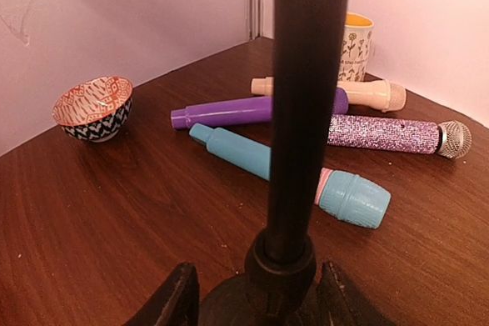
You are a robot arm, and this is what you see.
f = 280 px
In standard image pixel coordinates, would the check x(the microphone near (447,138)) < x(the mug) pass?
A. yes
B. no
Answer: B.
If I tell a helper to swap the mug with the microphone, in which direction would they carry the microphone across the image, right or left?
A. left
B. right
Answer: A.
